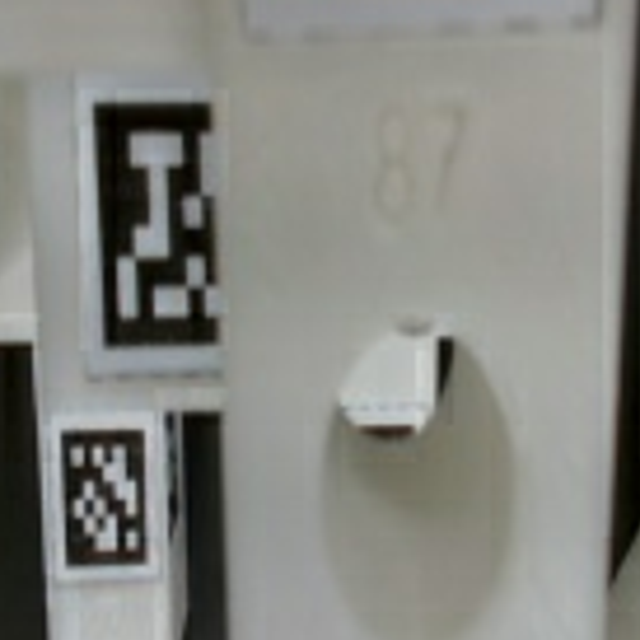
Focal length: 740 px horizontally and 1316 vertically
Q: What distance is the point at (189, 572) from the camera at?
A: That's 0.221 m.
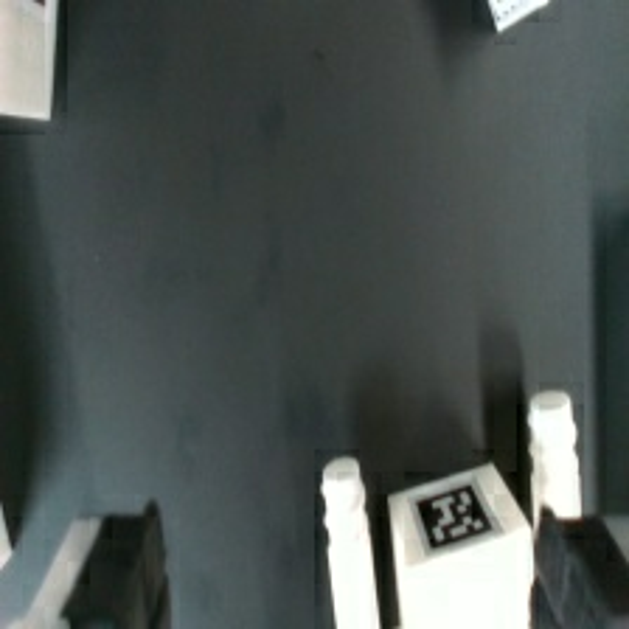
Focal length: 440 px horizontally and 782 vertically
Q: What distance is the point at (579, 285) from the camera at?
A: That's 0.160 m.
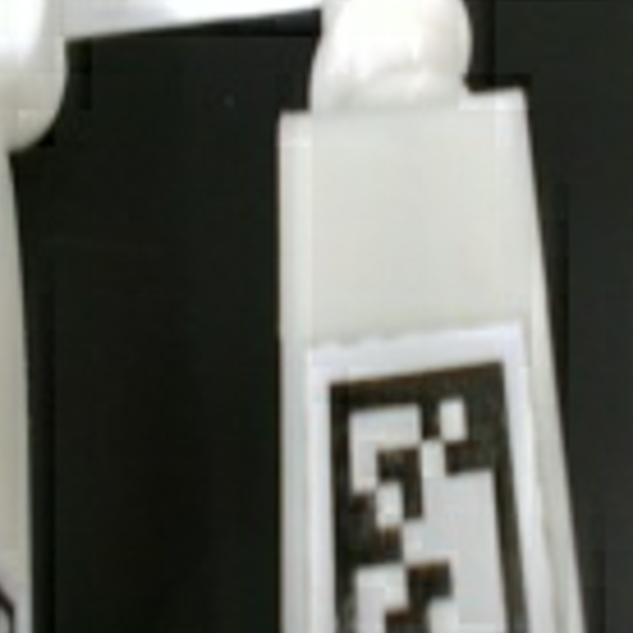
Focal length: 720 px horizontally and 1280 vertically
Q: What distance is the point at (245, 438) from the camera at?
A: That's 0.155 m.
